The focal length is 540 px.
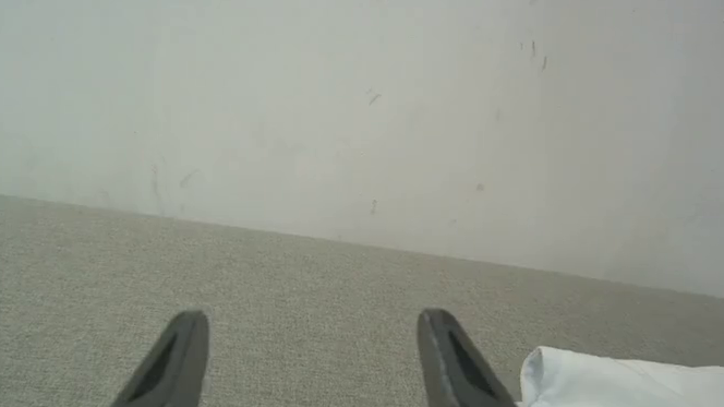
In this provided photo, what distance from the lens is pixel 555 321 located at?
446 mm

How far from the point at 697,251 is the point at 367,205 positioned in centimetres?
45.6

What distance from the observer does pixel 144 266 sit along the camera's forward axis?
1.291 ft

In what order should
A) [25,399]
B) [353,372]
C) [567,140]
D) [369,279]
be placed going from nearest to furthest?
[25,399] < [353,372] < [369,279] < [567,140]

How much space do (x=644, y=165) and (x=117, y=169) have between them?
62.7 cm

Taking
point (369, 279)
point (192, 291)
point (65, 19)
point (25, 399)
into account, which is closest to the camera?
point (25, 399)

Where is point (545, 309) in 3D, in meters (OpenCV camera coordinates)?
(0.155, 0.090, 0.463)

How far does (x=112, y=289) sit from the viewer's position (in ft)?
1.16

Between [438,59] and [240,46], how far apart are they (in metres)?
0.21

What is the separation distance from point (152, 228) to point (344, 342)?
21.8 cm

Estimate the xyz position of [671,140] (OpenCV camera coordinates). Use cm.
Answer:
(36.8, -7.5, 67.1)

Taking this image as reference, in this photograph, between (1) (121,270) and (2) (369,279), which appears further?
(2) (369,279)

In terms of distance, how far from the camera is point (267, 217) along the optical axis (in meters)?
0.65

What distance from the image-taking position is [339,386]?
1.002 feet

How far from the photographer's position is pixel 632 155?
673 mm

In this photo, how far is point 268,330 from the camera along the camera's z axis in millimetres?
343

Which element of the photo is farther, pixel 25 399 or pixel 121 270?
pixel 121 270

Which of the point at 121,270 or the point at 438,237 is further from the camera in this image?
the point at 438,237

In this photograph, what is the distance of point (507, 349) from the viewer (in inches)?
15.01

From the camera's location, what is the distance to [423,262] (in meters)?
0.50

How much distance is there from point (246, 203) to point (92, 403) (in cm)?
39.6

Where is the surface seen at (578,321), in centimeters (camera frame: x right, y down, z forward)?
(18.0, 9.9, 45.5)

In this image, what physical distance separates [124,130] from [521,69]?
0.44 m
